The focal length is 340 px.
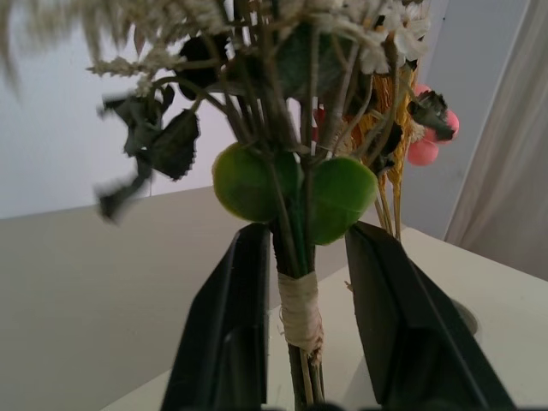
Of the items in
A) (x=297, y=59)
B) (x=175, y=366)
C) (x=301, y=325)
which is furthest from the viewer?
(x=301, y=325)

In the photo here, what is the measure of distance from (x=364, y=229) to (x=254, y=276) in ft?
0.121

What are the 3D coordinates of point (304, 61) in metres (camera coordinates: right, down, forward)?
(0.008, -0.036, 0.084)

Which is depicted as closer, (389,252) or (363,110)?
(389,252)

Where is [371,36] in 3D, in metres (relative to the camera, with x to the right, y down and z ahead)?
(0.025, -0.043, 0.085)

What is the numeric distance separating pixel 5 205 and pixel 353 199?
1.893 ft

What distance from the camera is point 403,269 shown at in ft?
0.247

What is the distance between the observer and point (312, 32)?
8.0cm

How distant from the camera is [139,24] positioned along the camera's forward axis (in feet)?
0.278

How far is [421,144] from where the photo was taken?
0.646 ft

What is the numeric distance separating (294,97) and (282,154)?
0.015m

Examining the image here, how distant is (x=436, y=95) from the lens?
0.177 meters

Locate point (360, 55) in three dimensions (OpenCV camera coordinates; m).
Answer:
(0.023, -0.040, 0.088)

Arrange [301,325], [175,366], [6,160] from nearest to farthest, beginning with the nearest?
[175,366] → [301,325] → [6,160]

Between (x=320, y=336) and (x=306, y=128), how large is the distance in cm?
6.7

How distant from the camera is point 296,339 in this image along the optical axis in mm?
107

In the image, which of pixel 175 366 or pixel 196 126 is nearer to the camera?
pixel 175 366

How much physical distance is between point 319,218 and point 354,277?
2.2 centimetres

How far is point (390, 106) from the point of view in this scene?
0.413ft

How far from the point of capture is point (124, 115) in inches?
4.38

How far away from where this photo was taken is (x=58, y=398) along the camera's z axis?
0.857ft

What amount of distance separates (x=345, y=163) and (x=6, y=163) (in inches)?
21.74

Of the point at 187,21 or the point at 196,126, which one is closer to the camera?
the point at 187,21
